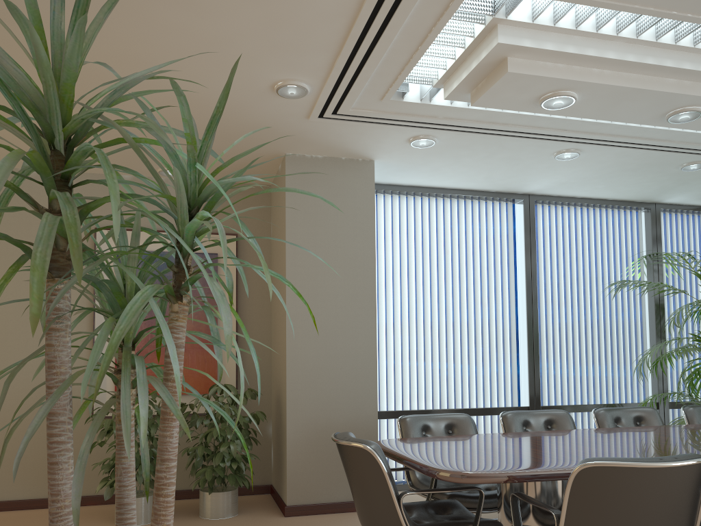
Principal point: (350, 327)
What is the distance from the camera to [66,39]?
1.11 meters

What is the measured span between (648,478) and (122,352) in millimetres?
2045

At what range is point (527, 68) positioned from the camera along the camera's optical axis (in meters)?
3.39

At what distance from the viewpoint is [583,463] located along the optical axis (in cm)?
239

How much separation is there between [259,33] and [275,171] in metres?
2.35

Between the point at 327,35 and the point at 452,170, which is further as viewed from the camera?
the point at 452,170

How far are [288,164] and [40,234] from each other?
438cm

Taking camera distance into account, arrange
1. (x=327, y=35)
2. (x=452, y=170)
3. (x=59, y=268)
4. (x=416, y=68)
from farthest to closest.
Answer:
(x=452, y=170)
(x=416, y=68)
(x=327, y=35)
(x=59, y=268)

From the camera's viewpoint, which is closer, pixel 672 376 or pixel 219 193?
pixel 219 193

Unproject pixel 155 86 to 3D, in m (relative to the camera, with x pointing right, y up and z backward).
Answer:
(-1.26, 1.55, -3.89)

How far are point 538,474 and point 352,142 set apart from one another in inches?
124

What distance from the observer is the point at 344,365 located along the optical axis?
5.16 meters

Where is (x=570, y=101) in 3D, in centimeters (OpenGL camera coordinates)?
(134, 138, -368)

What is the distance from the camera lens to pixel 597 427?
4.90 m

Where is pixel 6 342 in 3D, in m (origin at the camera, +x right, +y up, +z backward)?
(-3.04, -0.14, -5.34)

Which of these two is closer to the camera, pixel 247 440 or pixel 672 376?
pixel 247 440

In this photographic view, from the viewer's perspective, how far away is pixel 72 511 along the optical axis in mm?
1143

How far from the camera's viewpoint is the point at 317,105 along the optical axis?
4172 mm

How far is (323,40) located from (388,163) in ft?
7.00

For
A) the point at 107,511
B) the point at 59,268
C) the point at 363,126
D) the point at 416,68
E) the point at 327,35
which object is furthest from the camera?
the point at 107,511

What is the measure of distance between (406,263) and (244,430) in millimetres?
2345

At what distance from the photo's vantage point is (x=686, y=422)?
5.12 metres

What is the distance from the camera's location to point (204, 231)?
119 cm
